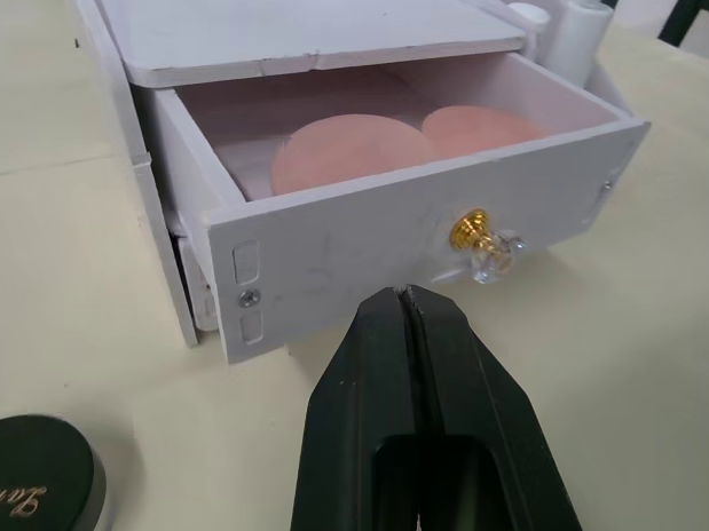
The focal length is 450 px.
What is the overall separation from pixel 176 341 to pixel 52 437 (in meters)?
0.068

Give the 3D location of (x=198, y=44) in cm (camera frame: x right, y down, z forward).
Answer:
(-5.1, -7.2, 14.7)

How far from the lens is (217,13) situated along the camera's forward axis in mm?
171

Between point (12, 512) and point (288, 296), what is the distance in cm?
10.7

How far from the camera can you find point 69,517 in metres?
0.133

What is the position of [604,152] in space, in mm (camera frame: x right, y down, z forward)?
(80, -36, 143)

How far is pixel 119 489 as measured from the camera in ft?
0.532

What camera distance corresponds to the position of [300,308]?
11.5cm

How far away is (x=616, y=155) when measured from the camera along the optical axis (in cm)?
14.9

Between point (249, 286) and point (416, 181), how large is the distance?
45 millimetres

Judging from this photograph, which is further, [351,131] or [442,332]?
[351,131]

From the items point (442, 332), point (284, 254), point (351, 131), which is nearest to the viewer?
point (442, 332)

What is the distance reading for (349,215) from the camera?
0.103 metres

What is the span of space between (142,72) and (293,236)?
74mm

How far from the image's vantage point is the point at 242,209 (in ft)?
0.304

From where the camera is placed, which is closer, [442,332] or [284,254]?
[442,332]

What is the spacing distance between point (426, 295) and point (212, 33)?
124 millimetres

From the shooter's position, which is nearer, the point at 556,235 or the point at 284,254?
the point at 284,254

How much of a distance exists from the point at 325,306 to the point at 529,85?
0.429 feet

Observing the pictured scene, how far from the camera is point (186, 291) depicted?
17.5cm

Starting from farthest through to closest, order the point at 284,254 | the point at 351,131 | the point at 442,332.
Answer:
the point at 351,131, the point at 284,254, the point at 442,332

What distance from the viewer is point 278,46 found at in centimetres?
15.0

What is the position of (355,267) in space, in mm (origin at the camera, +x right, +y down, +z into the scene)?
(0, 0, 112)
